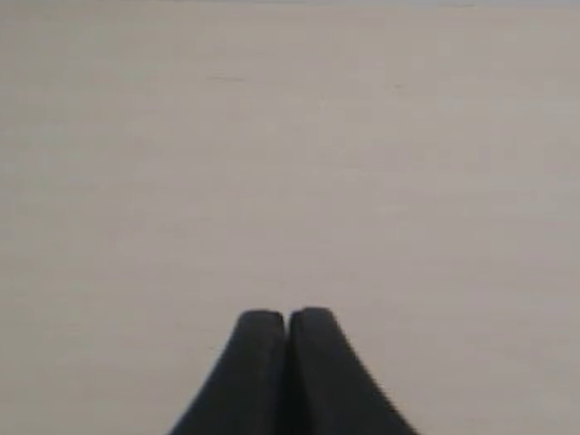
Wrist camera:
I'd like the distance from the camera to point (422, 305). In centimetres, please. The range from the camera to point (422, 305) is 39.5 centimetres.
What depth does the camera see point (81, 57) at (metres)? The z-distance from the camera to point (81, 57) is 0.593 metres.
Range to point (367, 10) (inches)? The distance from the camera to point (367, 10) is 26.3 inches.
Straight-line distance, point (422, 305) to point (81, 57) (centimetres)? As the crow flies, point (422, 305) to point (81, 57) is 33.4 centimetres.
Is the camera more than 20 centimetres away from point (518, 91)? Yes
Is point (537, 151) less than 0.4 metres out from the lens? No
